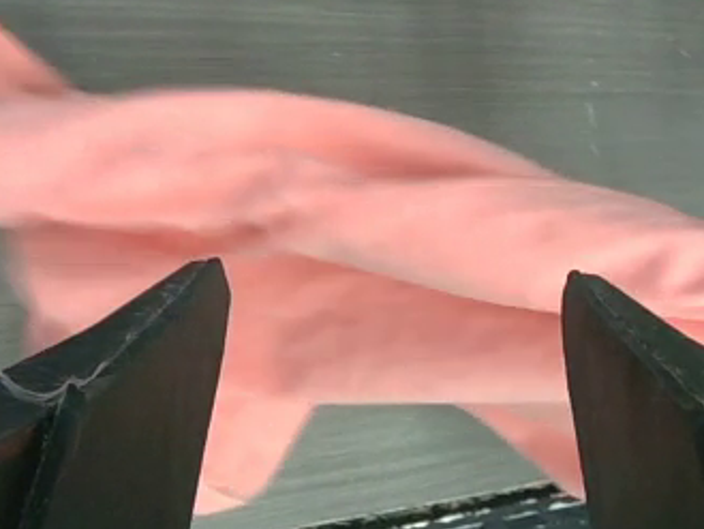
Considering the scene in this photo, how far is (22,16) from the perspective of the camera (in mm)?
491

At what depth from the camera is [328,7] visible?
554 millimetres

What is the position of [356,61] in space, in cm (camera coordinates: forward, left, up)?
(56.0, -0.3, 13.8)

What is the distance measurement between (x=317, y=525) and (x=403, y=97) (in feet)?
0.939

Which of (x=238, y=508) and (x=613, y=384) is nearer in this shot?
(x=613, y=384)

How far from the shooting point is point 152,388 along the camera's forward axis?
110 mm

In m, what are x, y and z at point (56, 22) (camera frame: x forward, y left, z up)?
(0.498, 0.175, 0.144)

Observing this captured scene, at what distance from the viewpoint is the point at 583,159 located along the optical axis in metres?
0.621

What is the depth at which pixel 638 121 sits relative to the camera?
0.638 meters

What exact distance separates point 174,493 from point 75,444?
40mm

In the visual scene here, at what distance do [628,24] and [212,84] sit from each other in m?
0.333

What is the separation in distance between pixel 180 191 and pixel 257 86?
0.730 feet

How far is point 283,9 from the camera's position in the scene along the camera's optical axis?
54.4 centimetres

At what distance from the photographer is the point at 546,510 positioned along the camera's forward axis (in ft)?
1.979

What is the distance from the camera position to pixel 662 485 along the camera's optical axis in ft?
0.310

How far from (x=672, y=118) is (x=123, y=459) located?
63.4cm

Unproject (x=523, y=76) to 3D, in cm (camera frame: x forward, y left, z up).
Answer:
(60.4, -12.6, 13.9)

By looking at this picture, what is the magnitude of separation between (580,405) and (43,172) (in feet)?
0.852

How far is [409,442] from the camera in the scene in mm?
570
